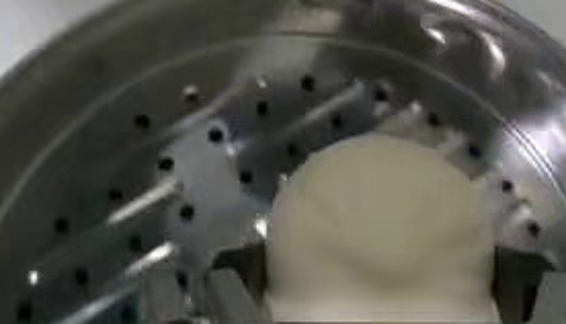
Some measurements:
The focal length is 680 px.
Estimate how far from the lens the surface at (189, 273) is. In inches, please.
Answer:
~11.8 inches.
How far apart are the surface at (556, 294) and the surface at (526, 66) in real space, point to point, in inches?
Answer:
~4.8 inches.
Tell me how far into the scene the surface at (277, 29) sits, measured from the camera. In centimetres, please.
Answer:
~30.6 centimetres.
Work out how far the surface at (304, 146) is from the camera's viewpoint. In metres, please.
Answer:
~0.314 metres.
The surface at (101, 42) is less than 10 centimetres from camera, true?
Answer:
No.
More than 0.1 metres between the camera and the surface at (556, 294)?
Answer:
Yes.
